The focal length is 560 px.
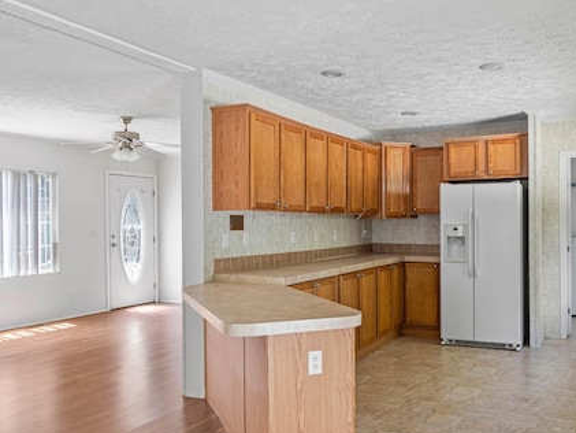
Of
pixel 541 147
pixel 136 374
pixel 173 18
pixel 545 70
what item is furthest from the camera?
pixel 541 147

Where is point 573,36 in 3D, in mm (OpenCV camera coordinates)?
(1771, -1117, 3373)

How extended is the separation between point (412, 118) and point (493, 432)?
364cm

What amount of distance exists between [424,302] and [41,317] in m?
5.01

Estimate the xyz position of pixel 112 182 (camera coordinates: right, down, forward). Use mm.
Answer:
(-2586, -491, 8643)

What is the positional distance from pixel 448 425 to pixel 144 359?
317cm

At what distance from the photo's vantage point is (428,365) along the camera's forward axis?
4.95 meters

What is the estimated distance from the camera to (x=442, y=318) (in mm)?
5820

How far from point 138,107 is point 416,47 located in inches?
123

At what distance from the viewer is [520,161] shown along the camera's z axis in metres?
5.82

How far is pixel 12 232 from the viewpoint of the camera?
7429mm

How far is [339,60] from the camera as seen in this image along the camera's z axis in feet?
13.1

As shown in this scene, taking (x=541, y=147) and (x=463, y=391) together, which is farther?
(x=541, y=147)

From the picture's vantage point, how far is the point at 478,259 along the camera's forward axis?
18.3ft

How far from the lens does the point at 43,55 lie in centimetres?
403

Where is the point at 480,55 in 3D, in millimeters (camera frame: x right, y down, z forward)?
(1325, -1104, 3788)

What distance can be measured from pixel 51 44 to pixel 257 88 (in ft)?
5.40

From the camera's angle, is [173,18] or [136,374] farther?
[136,374]

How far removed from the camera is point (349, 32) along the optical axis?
3.40 metres

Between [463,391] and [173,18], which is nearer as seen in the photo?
[173,18]

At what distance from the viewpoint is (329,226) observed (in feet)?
20.3

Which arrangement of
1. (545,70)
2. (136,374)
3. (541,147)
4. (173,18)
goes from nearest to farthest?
(173,18), (545,70), (136,374), (541,147)

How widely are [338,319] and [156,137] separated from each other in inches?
229
